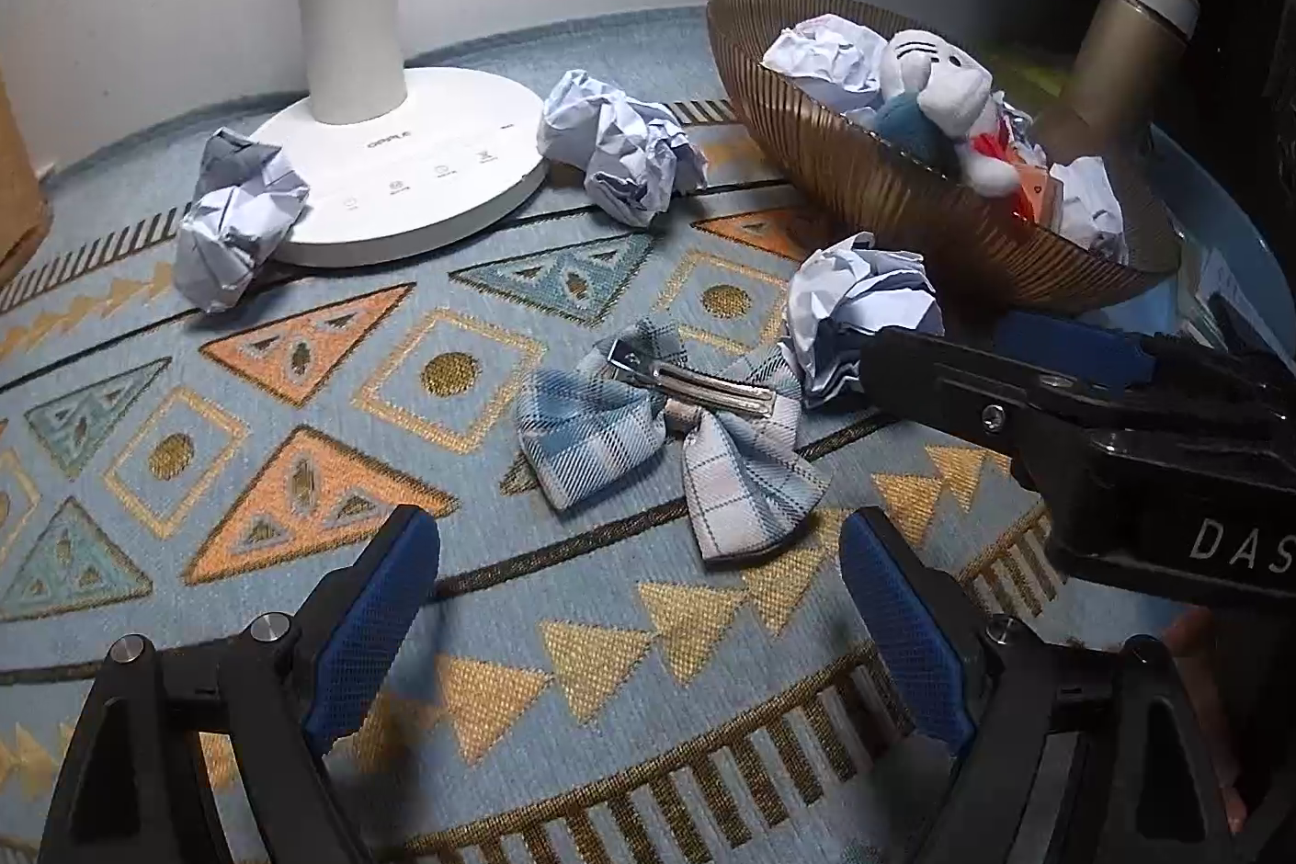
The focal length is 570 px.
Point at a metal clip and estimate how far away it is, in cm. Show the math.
Position in the image: (713, 392)
Endpoints: (607, 355), (772, 409)
Span in the image = √((772 - 607)² + (409 - 355)²) = 174 px
Actual span ≈ 4.9 cm
Depth = focal length × actual span / span in the image = 570 × 4.9 / 174 = 16.1 cm
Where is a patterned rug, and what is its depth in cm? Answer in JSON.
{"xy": [606, 737], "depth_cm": 10.8}
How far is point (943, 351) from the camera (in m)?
0.10
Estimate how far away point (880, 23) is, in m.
0.30
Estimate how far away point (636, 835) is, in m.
0.09
